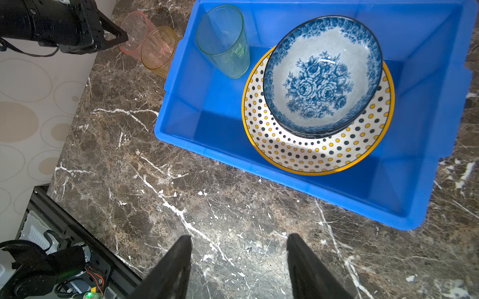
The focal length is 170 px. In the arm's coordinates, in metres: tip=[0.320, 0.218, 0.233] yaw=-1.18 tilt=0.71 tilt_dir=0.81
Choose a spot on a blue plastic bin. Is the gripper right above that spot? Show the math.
Blue plastic bin: pixel (423, 30)
Going straight down, the gripper lands at: (278, 199)
Gap right in the image ≈ 0.196 m
Gap up in the image ≈ 0.208 m
Image right, in the arm's axes = (cos(yaw), sin(yaw)) = (cos(-1.18), sin(-1.18)) = (0.381, -0.925)
Image up, in the arm's axes = (-sin(yaw), cos(yaw)) = (0.925, 0.381)
Move = gap right × image right + gap up × image up = 0.196 × (0.381, -0.925) + 0.208 × (0.925, 0.381) = (0.267, -0.102) m
New position = tip + move = (0.320, 0.218) + (0.267, -0.102) = (0.587, 0.116) m
Length of the move = √(0.267² + (-0.102)²) = 0.286 m
Lined up (within 0.02 m)? 0.286 ≥ 0.02, so no
